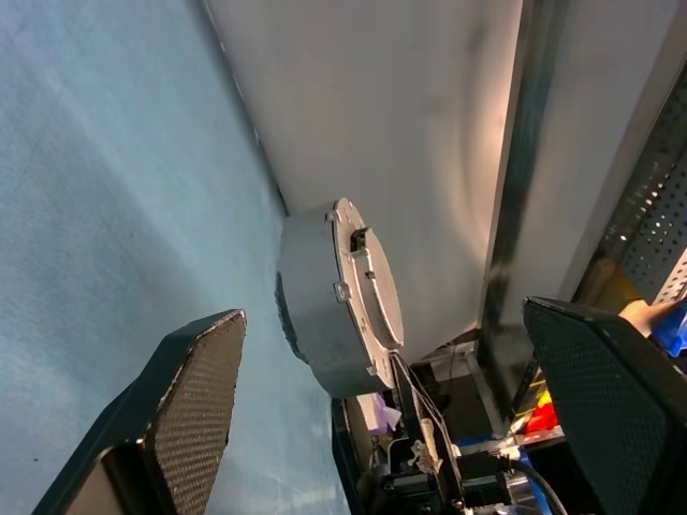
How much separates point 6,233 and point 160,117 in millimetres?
168

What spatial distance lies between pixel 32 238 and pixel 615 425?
0.17 m

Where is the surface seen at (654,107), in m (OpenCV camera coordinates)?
(0.288, -0.143, 0.390)

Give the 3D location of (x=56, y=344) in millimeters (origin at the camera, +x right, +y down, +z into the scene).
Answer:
(-99, 29, 142)

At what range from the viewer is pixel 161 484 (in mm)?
63

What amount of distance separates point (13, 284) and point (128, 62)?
0.540ft

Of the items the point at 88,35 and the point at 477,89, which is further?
the point at 477,89

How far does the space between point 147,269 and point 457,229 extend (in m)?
0.64

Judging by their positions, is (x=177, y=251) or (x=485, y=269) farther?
(x=485, y=269)

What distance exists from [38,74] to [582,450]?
21.0cm

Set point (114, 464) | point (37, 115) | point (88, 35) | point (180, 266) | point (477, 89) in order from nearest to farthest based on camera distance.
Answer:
point (114, 464)
point (37, 115)
point (88, 35)
point (180, 266)
point (477, 89)

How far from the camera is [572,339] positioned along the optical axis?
0.273 feet

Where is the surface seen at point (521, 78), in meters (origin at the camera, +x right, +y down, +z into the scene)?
(0.218, -0.227, 0.522)

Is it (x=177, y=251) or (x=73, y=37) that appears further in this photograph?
(x=177, y=251)

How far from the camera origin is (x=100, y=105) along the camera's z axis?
0.655 feet

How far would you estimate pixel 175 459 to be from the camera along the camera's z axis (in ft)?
0.22

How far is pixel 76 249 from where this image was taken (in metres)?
0.16

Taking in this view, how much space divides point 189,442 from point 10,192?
117 millimetres

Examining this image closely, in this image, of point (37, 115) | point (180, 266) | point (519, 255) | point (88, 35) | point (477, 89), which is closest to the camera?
point (37, 115)

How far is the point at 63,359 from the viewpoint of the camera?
5.68 inches

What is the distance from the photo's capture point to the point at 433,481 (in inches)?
7.47

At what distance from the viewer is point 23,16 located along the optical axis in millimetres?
155

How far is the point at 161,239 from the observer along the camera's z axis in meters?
0.24
